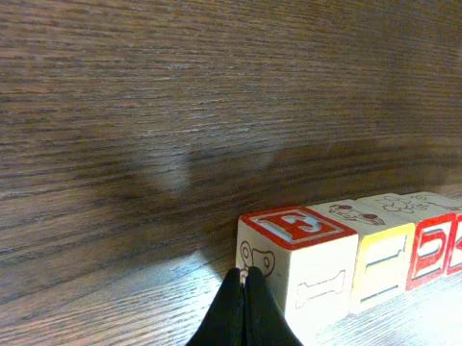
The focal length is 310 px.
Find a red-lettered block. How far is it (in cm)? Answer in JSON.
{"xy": [433, 219], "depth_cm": 12.1}
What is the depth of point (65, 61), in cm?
7.5
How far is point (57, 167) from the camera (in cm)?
7.9
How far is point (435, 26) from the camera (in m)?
0.147
